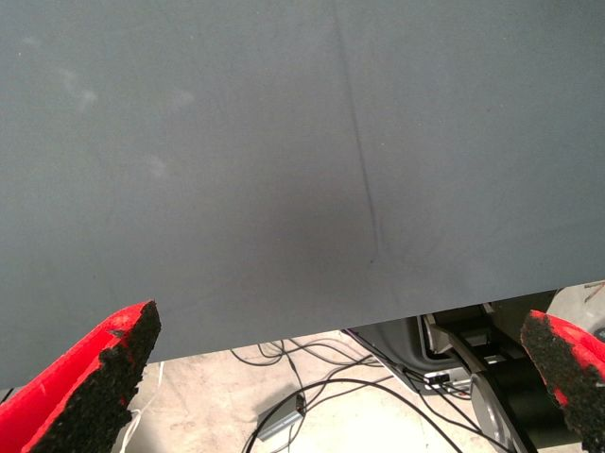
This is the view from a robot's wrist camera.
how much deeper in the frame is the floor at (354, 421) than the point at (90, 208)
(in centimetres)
Around 120 centimeters
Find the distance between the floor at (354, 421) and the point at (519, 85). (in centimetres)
Around 153 centimeters
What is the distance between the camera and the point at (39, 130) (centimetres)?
Around 30 centimeters
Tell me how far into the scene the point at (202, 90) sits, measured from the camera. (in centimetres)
Around 29 centimeters
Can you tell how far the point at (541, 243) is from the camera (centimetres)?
Around 34 centimeters
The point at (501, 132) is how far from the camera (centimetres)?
Around 31 centimeters
